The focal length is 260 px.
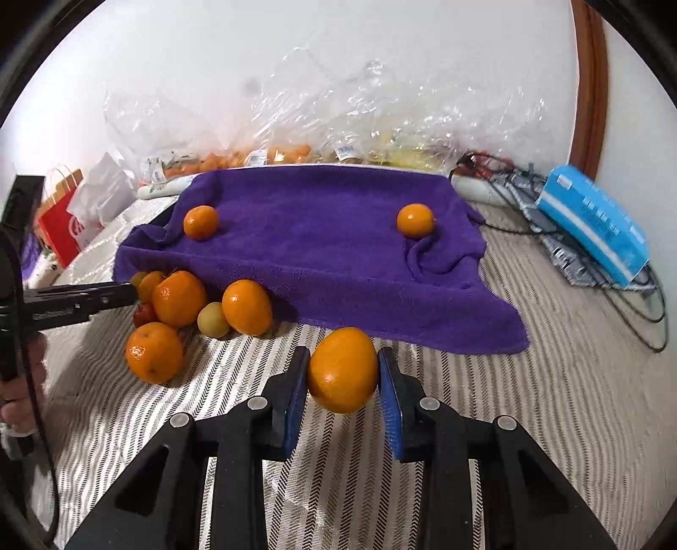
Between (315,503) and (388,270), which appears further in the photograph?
(388,270)

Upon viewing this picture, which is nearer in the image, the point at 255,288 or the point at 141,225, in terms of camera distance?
the point at 255,288

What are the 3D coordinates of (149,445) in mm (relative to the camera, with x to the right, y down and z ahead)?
(-56, 46, 49)

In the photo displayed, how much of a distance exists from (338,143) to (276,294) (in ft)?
0.96

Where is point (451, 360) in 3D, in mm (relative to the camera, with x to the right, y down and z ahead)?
(66, 45, 148)

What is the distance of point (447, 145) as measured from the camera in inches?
10.89

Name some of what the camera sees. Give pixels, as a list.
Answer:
- towel (317, 262)
- blue packet (592, 224)

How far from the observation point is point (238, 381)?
14.2cm

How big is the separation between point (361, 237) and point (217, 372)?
0.17m

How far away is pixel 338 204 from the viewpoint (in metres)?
0.29

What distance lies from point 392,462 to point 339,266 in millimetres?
147

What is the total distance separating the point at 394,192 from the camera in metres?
0.29

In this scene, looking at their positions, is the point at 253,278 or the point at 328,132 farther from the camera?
the point at 328,132

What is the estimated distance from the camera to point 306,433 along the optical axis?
12.0 cm

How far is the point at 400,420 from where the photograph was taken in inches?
2.84

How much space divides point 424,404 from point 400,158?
12.62 inches

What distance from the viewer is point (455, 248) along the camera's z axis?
0.18m

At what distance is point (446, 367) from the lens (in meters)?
0.14
